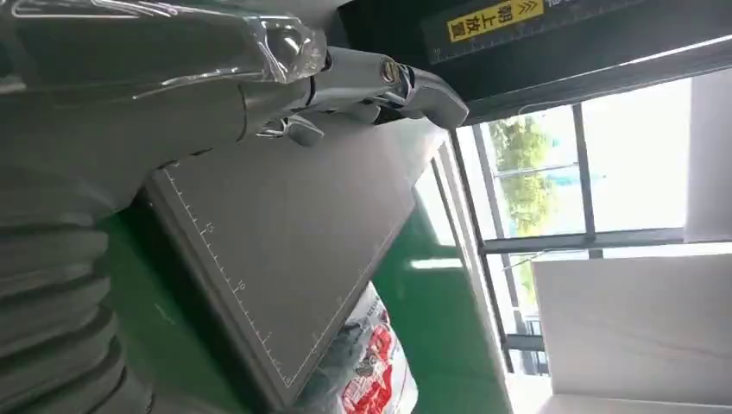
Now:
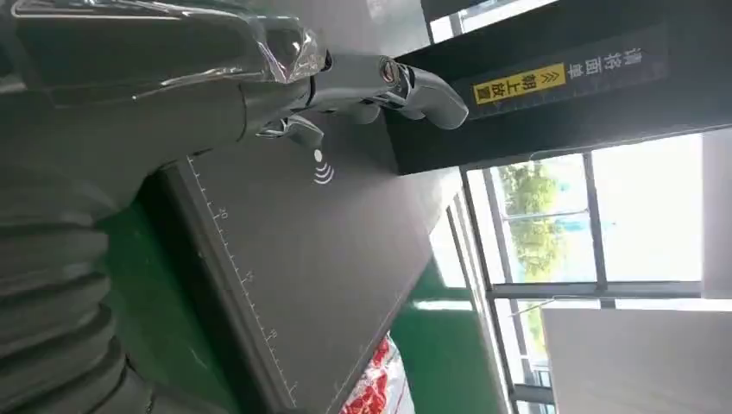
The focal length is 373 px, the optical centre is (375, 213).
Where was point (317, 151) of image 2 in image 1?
hidden
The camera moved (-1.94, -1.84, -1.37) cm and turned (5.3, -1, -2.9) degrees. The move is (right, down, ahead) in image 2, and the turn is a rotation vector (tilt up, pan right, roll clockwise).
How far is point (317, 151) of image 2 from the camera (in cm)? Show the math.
Match in image 1: hidden, so can't triangulate
Depth ≈ 40.5 cm
